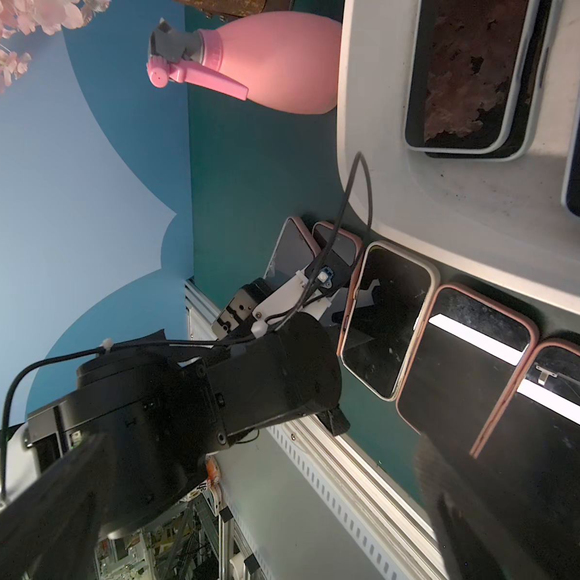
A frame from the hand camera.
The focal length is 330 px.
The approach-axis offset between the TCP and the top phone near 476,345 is 6.0 inches.
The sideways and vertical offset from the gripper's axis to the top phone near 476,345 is 6.8 inches right and 2.9 inches down.
